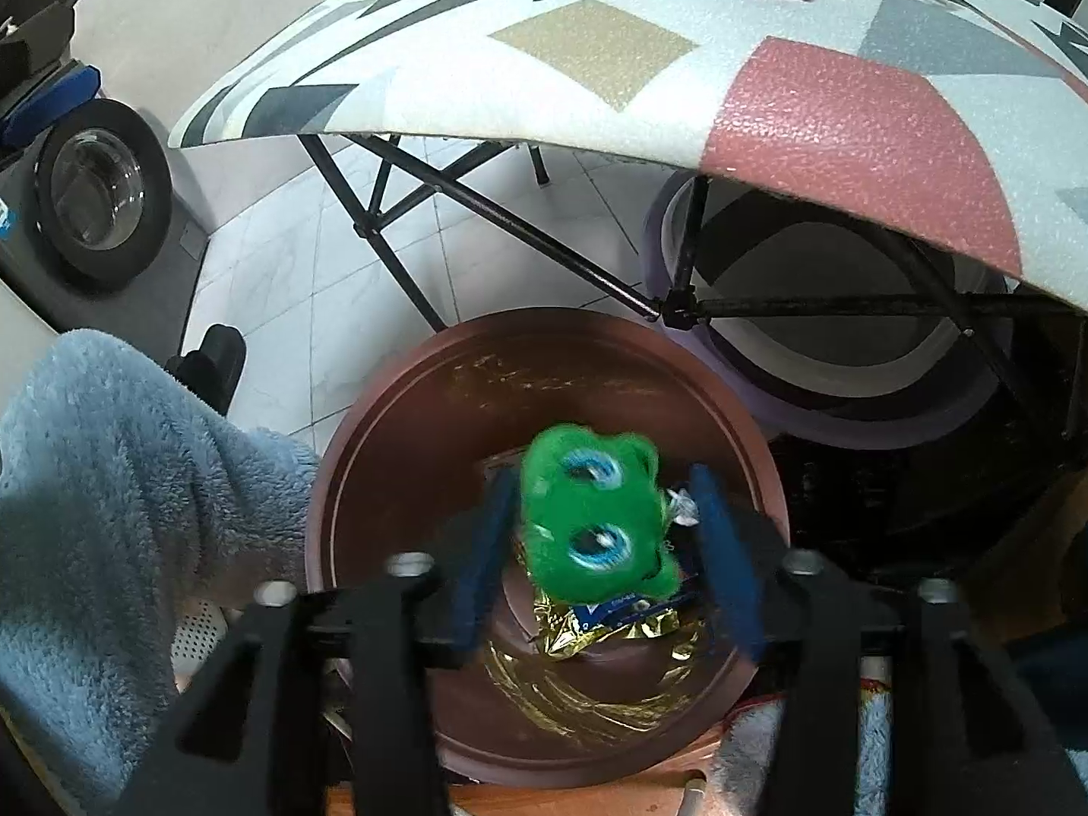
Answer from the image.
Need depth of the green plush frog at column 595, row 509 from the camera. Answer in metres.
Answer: 0.101
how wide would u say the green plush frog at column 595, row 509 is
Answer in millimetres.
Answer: 34
